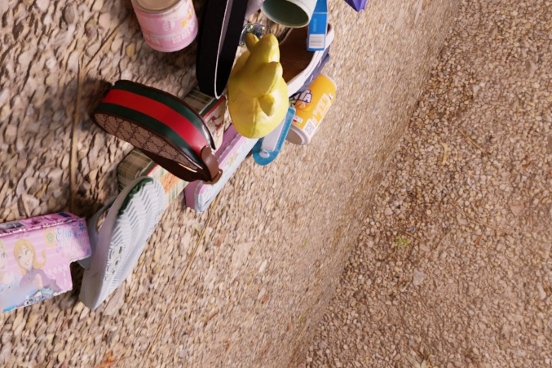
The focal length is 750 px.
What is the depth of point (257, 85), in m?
1.035
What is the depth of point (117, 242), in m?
0.925
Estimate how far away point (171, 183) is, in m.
1.045
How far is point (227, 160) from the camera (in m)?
1.256
